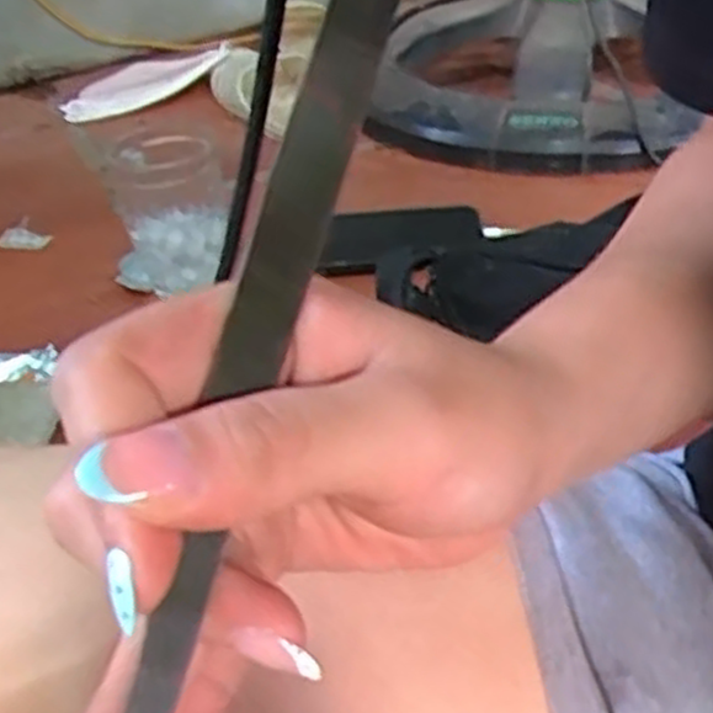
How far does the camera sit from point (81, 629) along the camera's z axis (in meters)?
0.221

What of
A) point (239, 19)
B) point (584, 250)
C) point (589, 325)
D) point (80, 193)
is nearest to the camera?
point (589, 325)

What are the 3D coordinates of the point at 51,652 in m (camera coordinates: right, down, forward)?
(-0.074, 0.071, 0.218)

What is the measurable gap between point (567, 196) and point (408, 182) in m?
0.140

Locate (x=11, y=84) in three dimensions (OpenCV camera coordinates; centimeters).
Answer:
(-44.2, -34.7, 122.5)

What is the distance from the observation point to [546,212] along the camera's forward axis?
2.760ft

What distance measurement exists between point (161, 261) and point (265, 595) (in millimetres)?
573

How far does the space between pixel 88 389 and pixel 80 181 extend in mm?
847

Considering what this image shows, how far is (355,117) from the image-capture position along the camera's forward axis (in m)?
0.203

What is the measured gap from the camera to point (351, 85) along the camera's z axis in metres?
0.205

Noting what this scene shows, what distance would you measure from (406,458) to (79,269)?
0.684 meters

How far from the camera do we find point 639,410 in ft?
0.836

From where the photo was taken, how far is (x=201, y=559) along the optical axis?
0.515ft

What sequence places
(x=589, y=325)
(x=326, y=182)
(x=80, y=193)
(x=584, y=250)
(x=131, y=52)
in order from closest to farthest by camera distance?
(x=326, y=182)
(x=589, y=325)
(x=584, y=250)
(x=80, y=193)
(x=131, y=52)

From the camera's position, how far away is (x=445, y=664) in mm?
247

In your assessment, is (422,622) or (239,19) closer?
(422,622)

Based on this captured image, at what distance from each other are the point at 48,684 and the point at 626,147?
0.758 metres

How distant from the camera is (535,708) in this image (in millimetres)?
248

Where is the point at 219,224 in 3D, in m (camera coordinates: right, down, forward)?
(-0.099, -0.094, 0.685)

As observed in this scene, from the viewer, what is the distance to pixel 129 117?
42.89 inches

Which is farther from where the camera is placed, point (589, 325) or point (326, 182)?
point (589, 325)

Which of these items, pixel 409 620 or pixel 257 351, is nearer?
pixel 257 351

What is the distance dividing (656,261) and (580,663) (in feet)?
0.382
